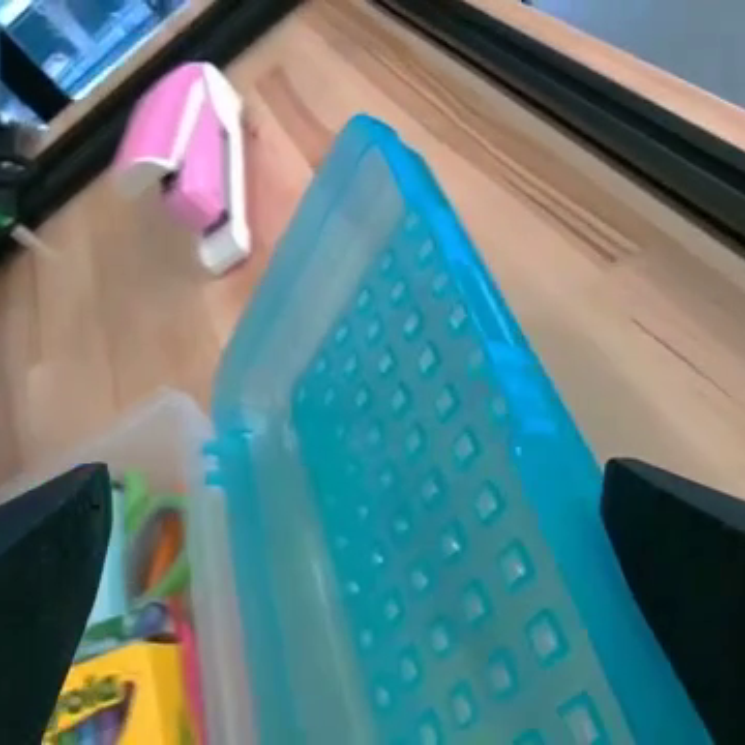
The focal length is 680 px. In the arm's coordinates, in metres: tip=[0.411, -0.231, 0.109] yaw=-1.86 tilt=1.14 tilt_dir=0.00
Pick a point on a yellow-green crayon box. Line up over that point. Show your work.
Yellow-green crayon box: at (121, 694)
Where the gripper would land: (557, 675)
Offset right in the image ≈ -0.146 m
Offset up in the image ≈ 0.010 m (measured parallel to the ground, though from here the point appears below the landing spot)
Image right, in the arm's axes = (cos(yaw), sin(yaw)) = (cos(-1.86), sin(-1.86)) = (-0.285, -0.958)
Image up, in the arm's axes = (-sin(yaw), cos(yaw)) = (0.958, -0.285)
Move = offset right * image right + offset up * image up = -0.146 * (-0.285, -0.958) + 0.010 * (0.958, -0.285) = (0.051, 0.137) m
New position = tip + move = (0.411, -0.231) + (0.051, 0.137) = (0.462, -0.094) m
Distance to move = sqrt(0.051^2 + 0.137^2) = 0.146 m
Lined up before moving (within 0.02 m)? 0.146 >= 0.02, so no
